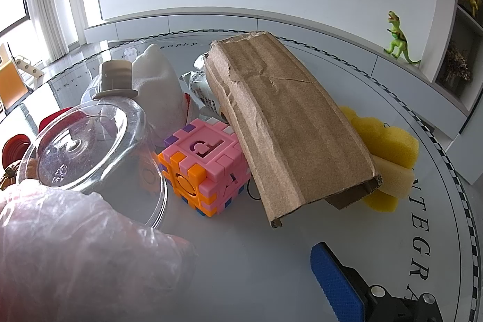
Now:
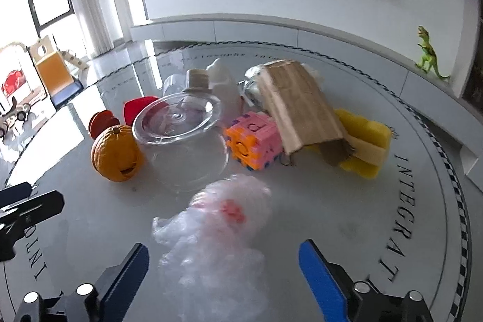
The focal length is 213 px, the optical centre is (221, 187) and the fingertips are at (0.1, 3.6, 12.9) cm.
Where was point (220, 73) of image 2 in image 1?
[154, 64]
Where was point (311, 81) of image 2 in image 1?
[298, 61]
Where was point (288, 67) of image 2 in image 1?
[256, 41]
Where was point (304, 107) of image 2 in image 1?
[297, 110]
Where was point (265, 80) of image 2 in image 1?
[217, 64]
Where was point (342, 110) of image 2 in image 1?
[347, 109]
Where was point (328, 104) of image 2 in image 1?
[334, 102]
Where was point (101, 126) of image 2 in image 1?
[12, 157]
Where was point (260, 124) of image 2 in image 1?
[212, 140]
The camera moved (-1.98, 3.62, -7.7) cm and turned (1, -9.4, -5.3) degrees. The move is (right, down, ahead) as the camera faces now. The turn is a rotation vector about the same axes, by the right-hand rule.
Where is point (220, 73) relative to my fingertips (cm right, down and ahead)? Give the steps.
Same point in image 1: (154, 64)
Lens distortion: too large to triangulate
Estimated depth ≈ 23.2 cm
Right of the camera ≈ -0.2 cm
Down from the camera ≈ -13.8 cm
Offset = (right, down, depth) − fingertips = (-0.2, -13.8, 23.2) − (0.1, 3.6, 12.9) = (-0.3, -17.4, 10.3) cm
If I closed now, would that point be between the fingertips? no
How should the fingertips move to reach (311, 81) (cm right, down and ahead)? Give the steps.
Same point in image 1: (298, 61)
Lens distortion: too large to triangulate
Estimated depth ≈ 16.0 cm
Right of the camera ≈ 7.9 cm
Down from the camera ≈ -9.4 cm
Offset = (right, down, depth) − fingertips = (7.9, -9.4, 16.0) − (0.1, 3.6, 12.9) = (7.8, -13.0, 3.1) cm
If I closed now, would that point be between the fingertips? no
